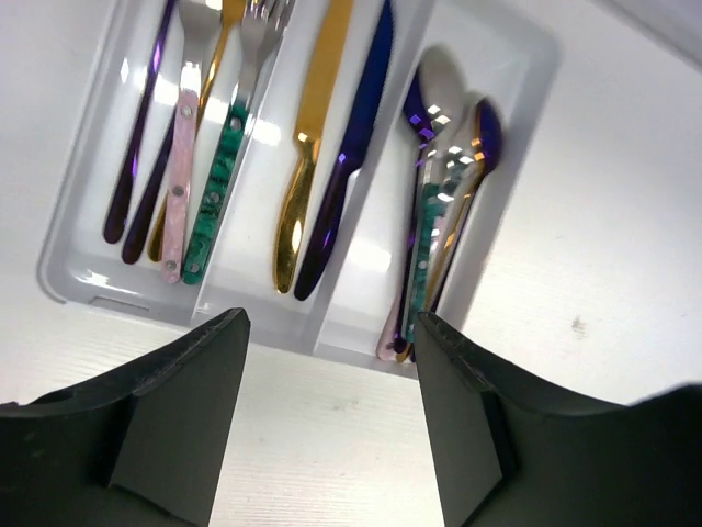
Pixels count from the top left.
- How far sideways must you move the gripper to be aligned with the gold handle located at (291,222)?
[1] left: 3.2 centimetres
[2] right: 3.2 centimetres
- [1]
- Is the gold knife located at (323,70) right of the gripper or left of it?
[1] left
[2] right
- [1]
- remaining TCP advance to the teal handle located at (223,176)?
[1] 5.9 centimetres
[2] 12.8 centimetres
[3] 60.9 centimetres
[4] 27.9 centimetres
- [2]
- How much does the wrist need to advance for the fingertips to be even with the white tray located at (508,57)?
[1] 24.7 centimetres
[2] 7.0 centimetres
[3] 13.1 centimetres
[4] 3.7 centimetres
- [1]
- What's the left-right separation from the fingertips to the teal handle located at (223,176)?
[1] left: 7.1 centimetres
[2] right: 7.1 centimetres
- [1]
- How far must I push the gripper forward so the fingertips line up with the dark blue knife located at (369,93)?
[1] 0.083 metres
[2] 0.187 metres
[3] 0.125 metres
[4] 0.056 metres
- [2]
